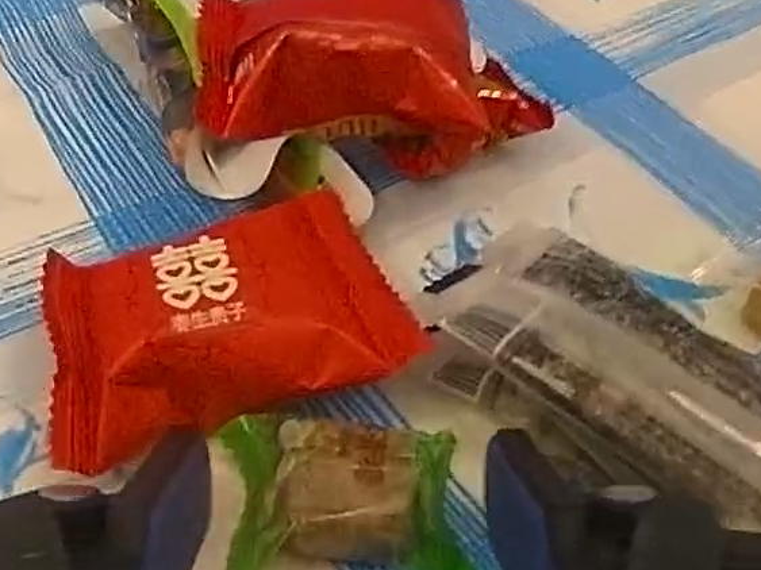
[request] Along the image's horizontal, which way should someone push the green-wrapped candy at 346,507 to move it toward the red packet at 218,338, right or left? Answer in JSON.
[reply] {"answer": "left"}
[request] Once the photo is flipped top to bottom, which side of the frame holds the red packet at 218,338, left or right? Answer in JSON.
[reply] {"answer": "left"}
